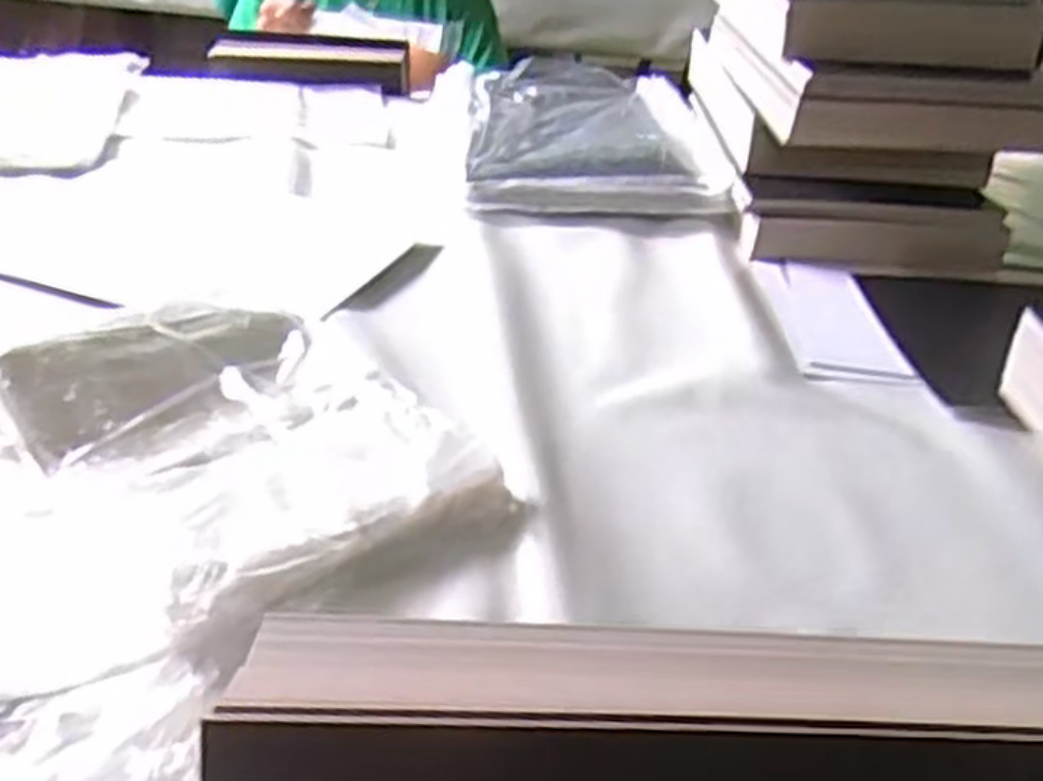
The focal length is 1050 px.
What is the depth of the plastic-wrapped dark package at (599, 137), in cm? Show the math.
Edges: (465, 168), (732, 171)
True span ≈ 30.2 cm
Span in the image = √((732 - 465)² + (171 - 168)²) = 267 px
Depth = focal length × true span / span in the image = 1050 × 30.2 / 267 = 118.8 cm
